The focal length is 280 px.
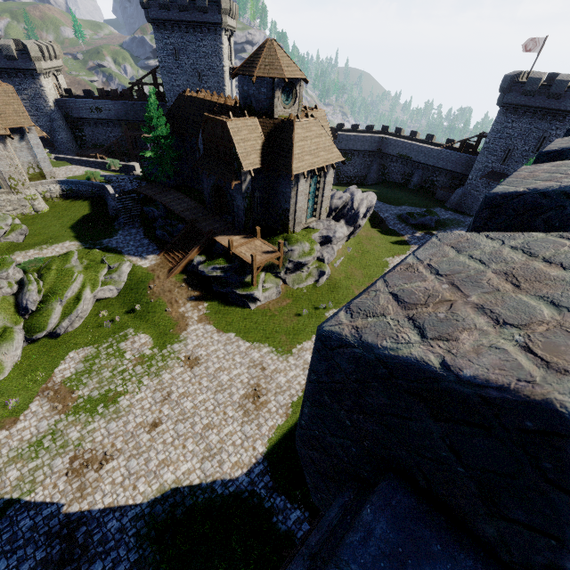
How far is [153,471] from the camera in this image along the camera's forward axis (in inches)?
593

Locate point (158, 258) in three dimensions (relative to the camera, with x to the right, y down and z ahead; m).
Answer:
(-11.77, -2.44, 26.42)

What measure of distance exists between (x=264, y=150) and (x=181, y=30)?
3182 centimetres

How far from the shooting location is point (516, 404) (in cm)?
75

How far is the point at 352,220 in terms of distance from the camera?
1190 inches

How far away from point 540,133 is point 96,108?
211 ft

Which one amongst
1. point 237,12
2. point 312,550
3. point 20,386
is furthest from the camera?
point 237,12

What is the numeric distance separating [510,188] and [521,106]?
47019mm

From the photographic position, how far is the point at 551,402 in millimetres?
708

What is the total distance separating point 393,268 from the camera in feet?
5.40

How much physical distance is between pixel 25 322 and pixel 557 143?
94.1 ft

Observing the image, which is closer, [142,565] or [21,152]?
[142,565]

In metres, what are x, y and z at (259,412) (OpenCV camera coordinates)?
(-1.58, 7.97, 17.78)

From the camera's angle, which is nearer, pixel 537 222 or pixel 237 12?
pixel 537 222

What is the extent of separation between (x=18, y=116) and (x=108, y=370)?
97.2ft

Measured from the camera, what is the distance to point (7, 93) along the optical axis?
28938 millimetres

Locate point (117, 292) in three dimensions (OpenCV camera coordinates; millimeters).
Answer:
(-14128, 637, 23984)

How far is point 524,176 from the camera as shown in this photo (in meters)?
2.90

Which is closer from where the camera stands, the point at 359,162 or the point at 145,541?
the point at 145,541

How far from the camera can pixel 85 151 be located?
47812mm

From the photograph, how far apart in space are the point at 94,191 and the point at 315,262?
26889 millimetres

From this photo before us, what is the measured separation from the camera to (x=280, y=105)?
23.9 m

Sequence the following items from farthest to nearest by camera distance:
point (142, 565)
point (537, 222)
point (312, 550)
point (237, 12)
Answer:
point (237, 12)
point (142, 565)
point (537, 222)
point (312, 550)
